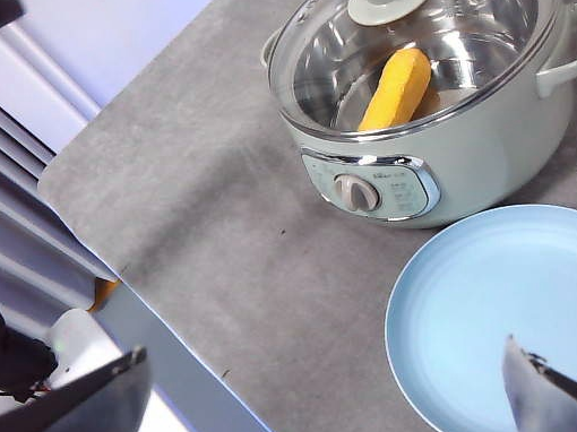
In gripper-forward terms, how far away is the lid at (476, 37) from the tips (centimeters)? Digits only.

40.4

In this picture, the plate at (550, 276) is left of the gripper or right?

right

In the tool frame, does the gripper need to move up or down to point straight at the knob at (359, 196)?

down

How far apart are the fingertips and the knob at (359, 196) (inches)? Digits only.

11.5

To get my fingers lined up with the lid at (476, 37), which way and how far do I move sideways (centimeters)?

right by 13.6

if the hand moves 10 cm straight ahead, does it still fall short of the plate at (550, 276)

Yep

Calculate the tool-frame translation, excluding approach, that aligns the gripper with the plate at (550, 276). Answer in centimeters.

right by 17.2, down by 8.2

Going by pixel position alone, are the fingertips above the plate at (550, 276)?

Nope

